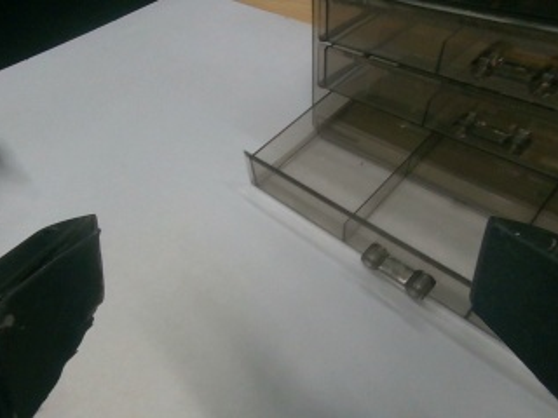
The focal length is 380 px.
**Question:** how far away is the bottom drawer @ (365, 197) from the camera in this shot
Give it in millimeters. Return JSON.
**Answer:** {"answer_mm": 248}

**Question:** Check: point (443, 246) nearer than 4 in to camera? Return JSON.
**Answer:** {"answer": false}

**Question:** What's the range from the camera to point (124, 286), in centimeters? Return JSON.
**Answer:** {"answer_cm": 21.6}

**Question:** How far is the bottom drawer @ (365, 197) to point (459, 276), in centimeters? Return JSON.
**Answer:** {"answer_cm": 8.6}

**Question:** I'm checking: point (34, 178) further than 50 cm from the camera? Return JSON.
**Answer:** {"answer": false}

